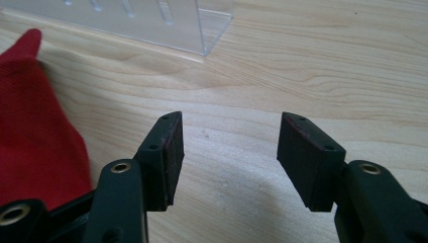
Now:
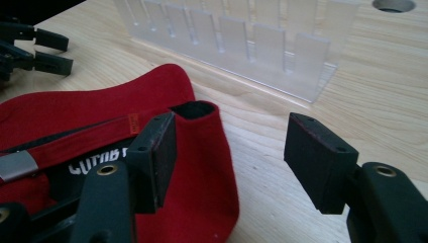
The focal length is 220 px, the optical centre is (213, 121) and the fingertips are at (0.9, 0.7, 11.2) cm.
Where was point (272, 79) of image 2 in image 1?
[157, 35]
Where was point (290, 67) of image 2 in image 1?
[169, 18]
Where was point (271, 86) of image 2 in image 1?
[160, 43]
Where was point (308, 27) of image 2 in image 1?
out of view
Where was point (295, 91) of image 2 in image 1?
[183, 45]
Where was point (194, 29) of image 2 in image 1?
out of view
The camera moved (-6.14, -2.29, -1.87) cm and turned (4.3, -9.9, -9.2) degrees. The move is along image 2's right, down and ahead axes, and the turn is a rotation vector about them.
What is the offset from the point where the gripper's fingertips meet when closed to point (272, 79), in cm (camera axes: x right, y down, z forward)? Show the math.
Same point in image 1: (157, 35)
Lens distortion: small
With the camera's turn undone = (157, 35) rotated by (-4.3, 9.9, 9.2) degrees = (209, 51)
Parallax in x = 209 - 272 = -63 px
Pixels from centre = 209 - 213 = -4 px
Depth = (focal length * move right - pixels from centre * move ahead) / parallax = (220 * (-6.14) - (-4) * (-1.87)) / (-63) = (-1350.8 - 7.48) / (-63) = -1358.28 / (-63) = 21.6 cm
Right of the camera = (x - centre x) * depth / focal length = (272 - 213) * 21.6 / 220 = 5.8 cm
Down from the camera = (y - centre y) * depth / focal length = (79 - 121) * 21.6 / 220 = -4.1 cm
Offset = (right, down, depth) - fingertips = (5.8, -4.1, 21.6) - (0.9, 0.7, 11.2) = (4.9, -4.8, 10.4) cm
Would closing now pinch that exact spot? no
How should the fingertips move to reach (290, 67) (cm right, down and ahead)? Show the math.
Same point in image 1: (169, 18)
Lens distortion: small
With the camera's turn undone = (169, 18) rotated by (-4.3, 9.9, 9.2) degrees = (223, 36)
Parallax in x = 223 - 290 = -67 px
Pixels from centre = 223 - 213 = 10 px
Depth = (focal length * move right - pixels from centre * move ahead) / parallax = (220 * (-6.14) - 10 * (-1.87)) / (-67) = (-1350.8 - (-18.7)) / (-67) = -1332.1 / (-67) = 19.9 cm
Right of the camera = (x - centre x) * depth / focal length = (290 - 213) * 19.9 / 220 = 7.0 cm
Down from the camera = (y - centre y) * depth / focal length = (67 - 121) * 19.9 / 220 = -4.9 cm
Offset = (right, down, depth) - fingertips = (7.0, -4.9, 19.9) - (0.9, 0.7, 11.2) = (6.1, -5.6, 8.7) cm
Would closing now pinch that exact spot? no
